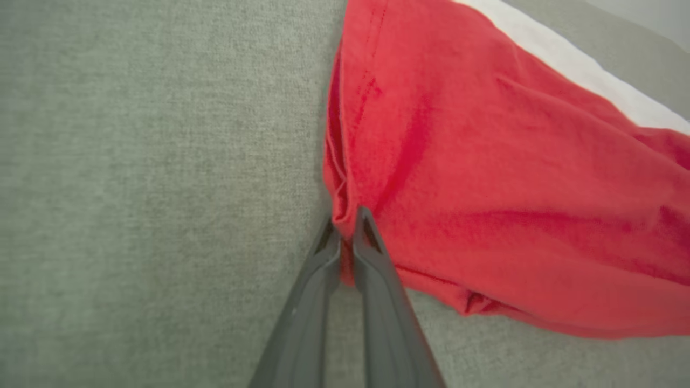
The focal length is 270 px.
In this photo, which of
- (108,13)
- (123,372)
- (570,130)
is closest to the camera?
(123,372)

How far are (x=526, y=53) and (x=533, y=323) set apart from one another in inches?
5.10

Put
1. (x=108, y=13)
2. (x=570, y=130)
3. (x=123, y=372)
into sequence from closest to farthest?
1. (x=123, y=372)
2. (x=108, y=13)
3. (x=570, y=130)

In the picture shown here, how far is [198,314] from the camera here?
0.07 metres

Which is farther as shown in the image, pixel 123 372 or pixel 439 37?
pixel 439 37

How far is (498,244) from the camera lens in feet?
0.33

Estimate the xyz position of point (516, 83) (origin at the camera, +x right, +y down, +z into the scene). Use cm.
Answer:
(8.3, -4.8, 12.2)

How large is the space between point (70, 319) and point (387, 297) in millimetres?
85

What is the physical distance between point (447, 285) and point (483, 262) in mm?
18

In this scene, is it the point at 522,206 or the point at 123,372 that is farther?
the point at 522,206

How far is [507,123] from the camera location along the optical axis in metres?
0.12

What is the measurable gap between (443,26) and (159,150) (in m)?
0.13

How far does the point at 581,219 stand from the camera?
114 millimetres

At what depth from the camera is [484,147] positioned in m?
0.11

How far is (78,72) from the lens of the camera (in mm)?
85

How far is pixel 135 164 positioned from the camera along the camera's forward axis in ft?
0.27

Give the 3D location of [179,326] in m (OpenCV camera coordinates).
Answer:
(-0.046, 0.040, 0.072)

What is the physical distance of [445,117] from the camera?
0.11 metres

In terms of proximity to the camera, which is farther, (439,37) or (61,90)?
(439,37)

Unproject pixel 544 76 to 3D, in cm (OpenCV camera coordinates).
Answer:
(10.5, -5.7, 13.2)

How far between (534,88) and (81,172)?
7.46 inches

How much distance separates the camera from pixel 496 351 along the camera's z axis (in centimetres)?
9.3

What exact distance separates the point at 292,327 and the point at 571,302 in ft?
0.37
